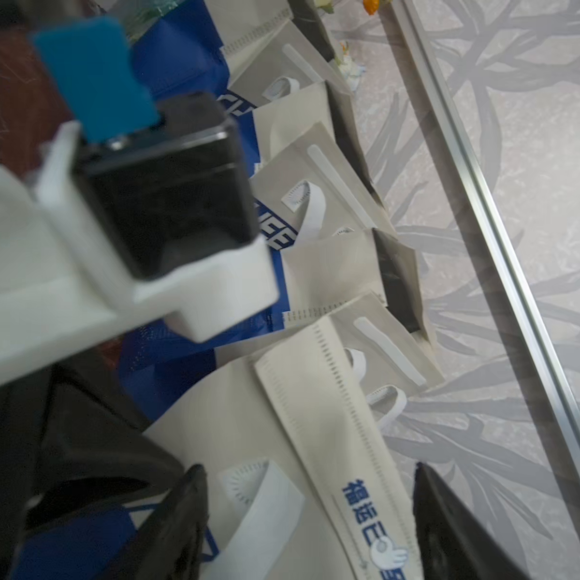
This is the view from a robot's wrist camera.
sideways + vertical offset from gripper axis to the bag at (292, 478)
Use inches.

left: 0.3 inches, down: 1.7 inches

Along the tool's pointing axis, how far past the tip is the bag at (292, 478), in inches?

1.2 inches

